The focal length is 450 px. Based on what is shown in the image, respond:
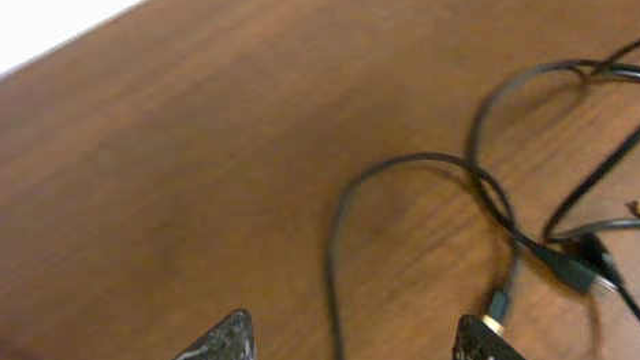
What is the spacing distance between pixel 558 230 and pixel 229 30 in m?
0.38

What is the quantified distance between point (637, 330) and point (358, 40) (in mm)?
345

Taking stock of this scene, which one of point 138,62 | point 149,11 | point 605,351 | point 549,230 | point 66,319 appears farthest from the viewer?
point 149,11

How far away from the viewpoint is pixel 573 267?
0.29 meters

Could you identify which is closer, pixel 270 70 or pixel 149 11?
pixel 270 70

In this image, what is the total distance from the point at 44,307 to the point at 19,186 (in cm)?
12.7

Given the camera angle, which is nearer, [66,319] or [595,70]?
[66,319]

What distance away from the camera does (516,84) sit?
39.0cm

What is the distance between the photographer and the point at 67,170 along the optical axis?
0.42 metres

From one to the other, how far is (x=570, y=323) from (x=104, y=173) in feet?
1.30

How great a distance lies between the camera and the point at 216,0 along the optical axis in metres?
0.52

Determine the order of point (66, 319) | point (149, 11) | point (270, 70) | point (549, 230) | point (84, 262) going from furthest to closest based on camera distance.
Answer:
point (149, 11) > point (270, 70) > point (84, 262) > point (66, 319) > point (549, 230)

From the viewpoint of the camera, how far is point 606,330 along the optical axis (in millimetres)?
275

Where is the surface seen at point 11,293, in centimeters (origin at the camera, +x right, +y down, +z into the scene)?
(-23.8, 8.8, 36.6)

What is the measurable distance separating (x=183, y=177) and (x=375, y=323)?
0.681 feet

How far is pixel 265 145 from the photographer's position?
0.40 m

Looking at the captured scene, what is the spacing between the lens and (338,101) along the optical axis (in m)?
0.41

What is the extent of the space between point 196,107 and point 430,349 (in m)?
0.30

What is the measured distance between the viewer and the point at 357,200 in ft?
1.17

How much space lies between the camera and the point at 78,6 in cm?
47.1

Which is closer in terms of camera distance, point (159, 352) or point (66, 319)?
point (159, 352)

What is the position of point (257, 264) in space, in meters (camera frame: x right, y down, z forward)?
(-0.046, 0.064, 0.342)

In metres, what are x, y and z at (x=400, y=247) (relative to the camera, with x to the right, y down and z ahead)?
(0.061, 0.050, 0.330)
